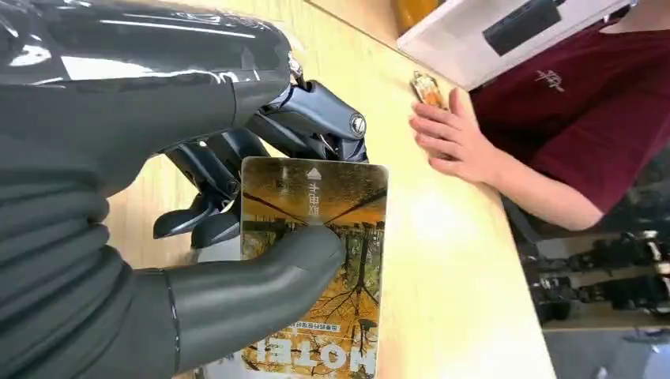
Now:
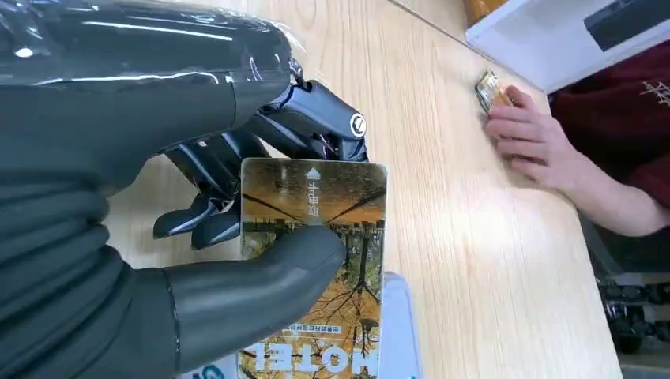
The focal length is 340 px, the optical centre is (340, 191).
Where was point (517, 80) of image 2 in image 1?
[443, 80]
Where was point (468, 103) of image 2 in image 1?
[402, 100]
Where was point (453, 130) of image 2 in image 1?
[391, 122]
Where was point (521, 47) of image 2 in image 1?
[442, 53]
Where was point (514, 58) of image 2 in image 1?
[439, 62]
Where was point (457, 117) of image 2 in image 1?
[394, 111]
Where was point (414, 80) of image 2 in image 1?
[356, 81]
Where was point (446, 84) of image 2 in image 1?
[383, 84]
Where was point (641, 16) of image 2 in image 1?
[523, 29]
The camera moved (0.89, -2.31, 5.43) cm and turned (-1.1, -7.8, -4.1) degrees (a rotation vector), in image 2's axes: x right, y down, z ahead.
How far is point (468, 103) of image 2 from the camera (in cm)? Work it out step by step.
Match in image 1: (402, 100)
Lens distortion: small
With the camera's turn undone = (402, 100) rotated by (1.1, 7.8, 4.1) degrees = (459, 96)
Shift in x = 459 - 468 = -9 px, too small to triangulate
Depth ≈ 37.1 cm
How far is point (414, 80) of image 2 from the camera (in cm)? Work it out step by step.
Match in image 1: (356, 81)
Lens distortion: small
With the camera's turn undone = (356, 81) rotated by (1.1, 7.8, 4.1) degrees = (412, 75)
Shift in y = 75 - 80 = -5 px, too small to triangulate
Depth ≈ 31.9 cm
